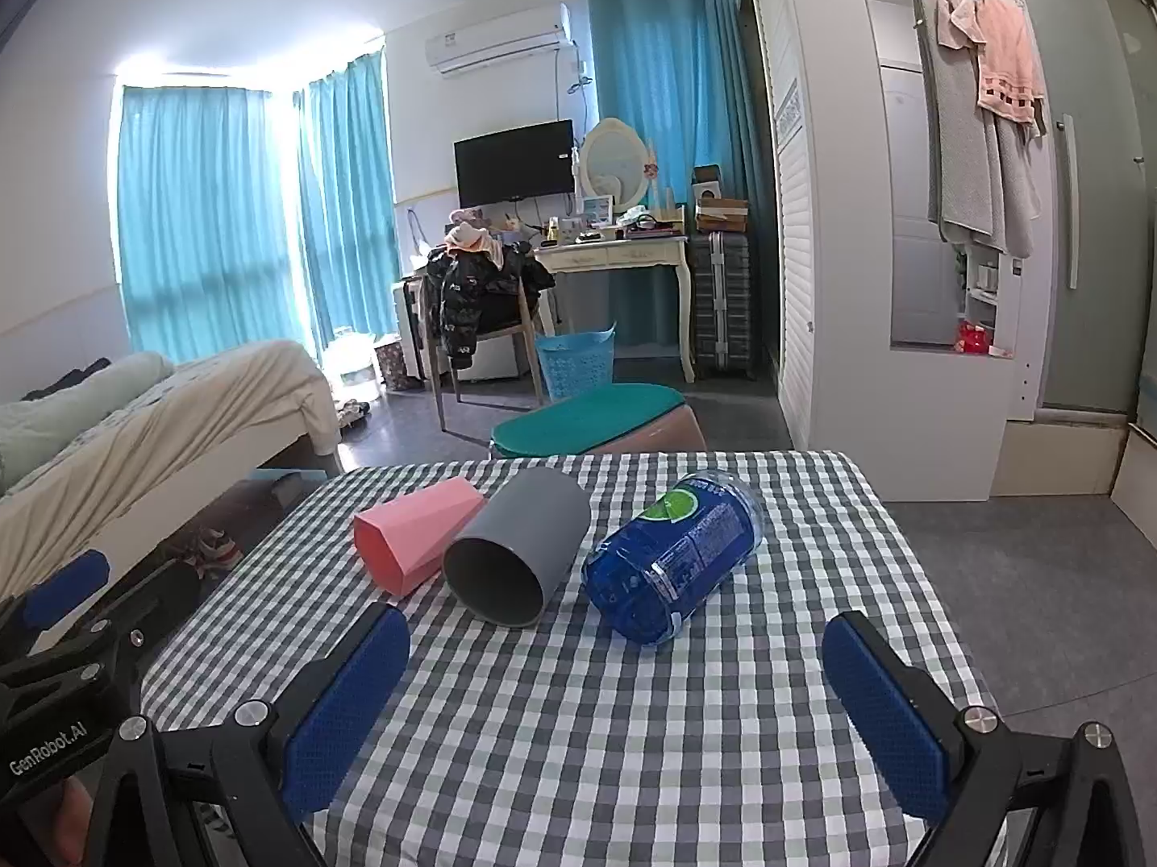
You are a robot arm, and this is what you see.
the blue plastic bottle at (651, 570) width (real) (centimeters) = 6
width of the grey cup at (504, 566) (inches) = 3
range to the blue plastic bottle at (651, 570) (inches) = 10
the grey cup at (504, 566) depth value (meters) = 0.34
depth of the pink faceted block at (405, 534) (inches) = 13
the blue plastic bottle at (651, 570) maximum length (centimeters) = 12
